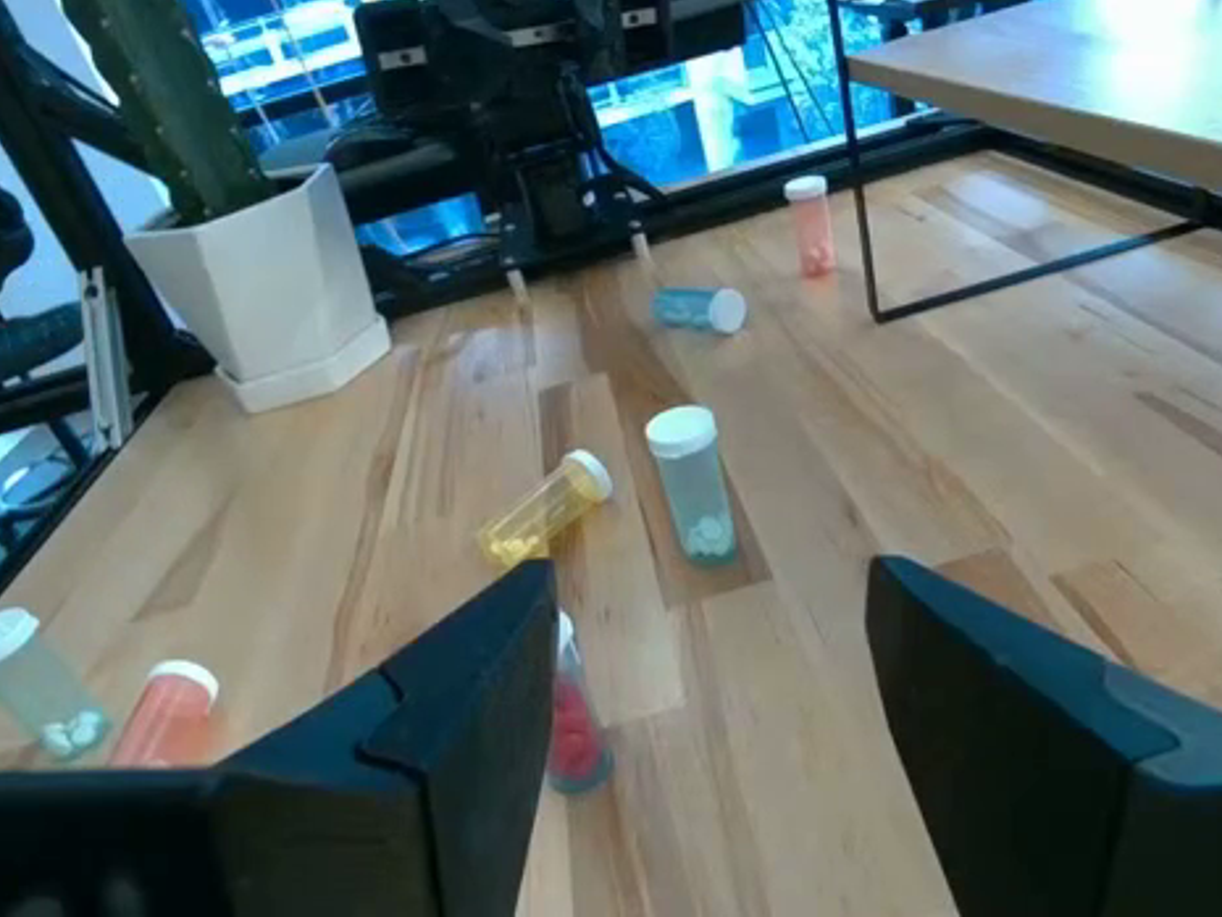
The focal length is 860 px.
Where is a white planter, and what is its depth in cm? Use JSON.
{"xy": [256, 271], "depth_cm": 55.5}
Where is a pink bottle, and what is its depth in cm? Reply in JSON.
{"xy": [805, 190], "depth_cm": 57.5}
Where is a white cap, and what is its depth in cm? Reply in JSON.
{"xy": [6, 629], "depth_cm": 31.9}
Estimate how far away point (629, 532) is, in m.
0.374
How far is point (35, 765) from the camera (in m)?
0.337
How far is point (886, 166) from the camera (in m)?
0.717
